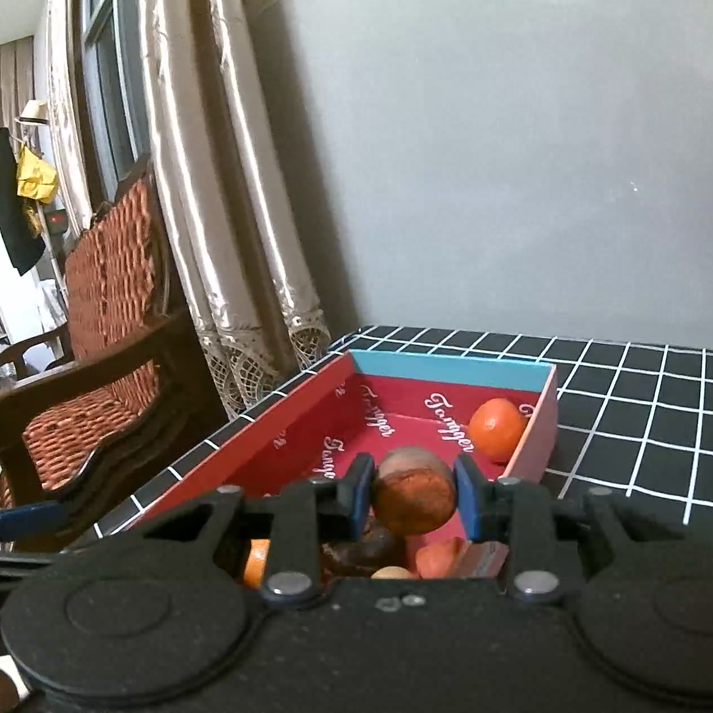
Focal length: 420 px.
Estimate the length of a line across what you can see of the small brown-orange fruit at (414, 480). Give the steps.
Real size: about 2.9 cm
Opposite edges: (414, 445), (414, 537)
Size in the image = 537 - 445 = 92 px
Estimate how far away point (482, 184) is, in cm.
42.5
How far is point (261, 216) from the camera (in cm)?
52.5
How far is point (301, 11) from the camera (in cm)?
42.4
